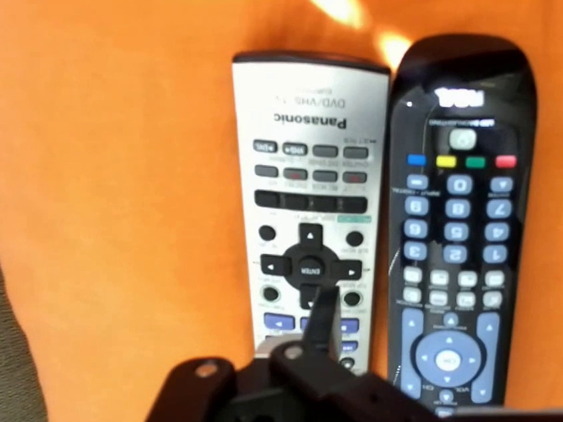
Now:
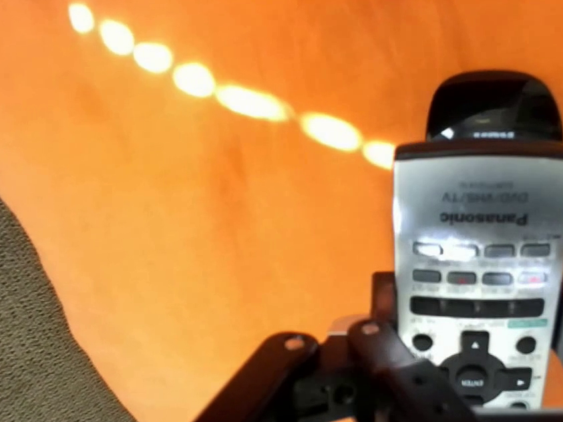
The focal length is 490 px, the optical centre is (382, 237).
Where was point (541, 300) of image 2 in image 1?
moved
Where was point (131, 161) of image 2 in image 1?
[151, 17]
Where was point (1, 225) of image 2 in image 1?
out of view
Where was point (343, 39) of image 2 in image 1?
out of view
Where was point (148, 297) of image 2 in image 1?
[112, 189]
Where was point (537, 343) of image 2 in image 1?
moved
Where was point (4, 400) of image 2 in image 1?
out of view
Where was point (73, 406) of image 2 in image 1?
out of view
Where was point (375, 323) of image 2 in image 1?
on the gripper
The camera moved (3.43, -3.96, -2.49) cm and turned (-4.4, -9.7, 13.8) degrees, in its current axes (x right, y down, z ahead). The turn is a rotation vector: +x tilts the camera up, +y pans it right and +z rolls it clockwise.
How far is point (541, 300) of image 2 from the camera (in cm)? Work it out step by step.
Same point in image 1: it moved, so can't triangulate
Depth ≈ 14.5 cm
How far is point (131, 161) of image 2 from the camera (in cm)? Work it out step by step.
Same point in image 1: (151, 17)
Lens distortion: small
With the camera's turn undone = (151, 17) rotated by (4.4, 9.7, -13.8) degrees = (192, 38)
Parallax in y = 38 − 161 = -123 px
Pixels from centre = 38 − 237 = -199 px
Depth = (focal length × move down − pixels from centre × move ahead) / parallax = (490 × (-3.96) − (-199) × (-2.49)) / (-123) = (-1940.4 − 495.51) / (-123) = -2435.91 / (-123) = 19.8 cm
